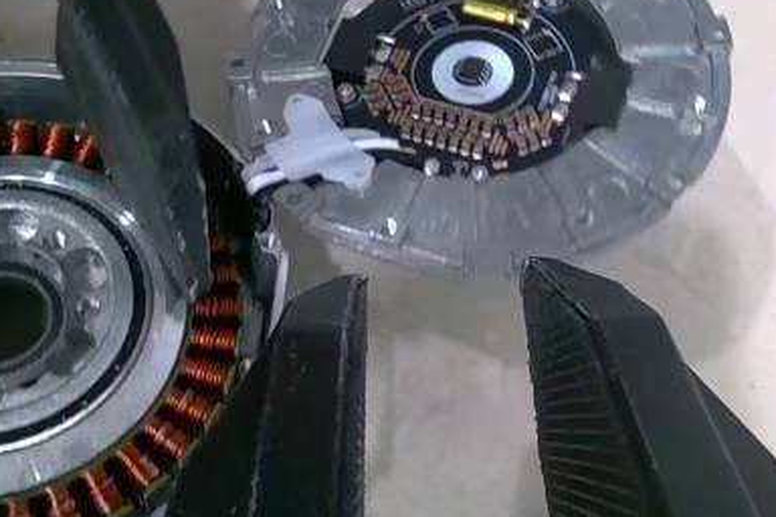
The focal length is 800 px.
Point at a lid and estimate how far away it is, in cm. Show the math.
Pixel: (492, 81)
Opposite edges: (249, 42), (721, 125)
Apparent size = sqrt((721 - 249)^2 + (125 - 42)^2) = 479 px
Real size: about 8.8 cm
Distance = focal length * real size / apparent size = 800 * 8.8 / 479 = 14.7 cm
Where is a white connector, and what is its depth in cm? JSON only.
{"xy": [310, 148], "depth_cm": 14.0}
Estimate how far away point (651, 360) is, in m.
0.072
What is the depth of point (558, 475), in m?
0.085
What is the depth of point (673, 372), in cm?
7.1
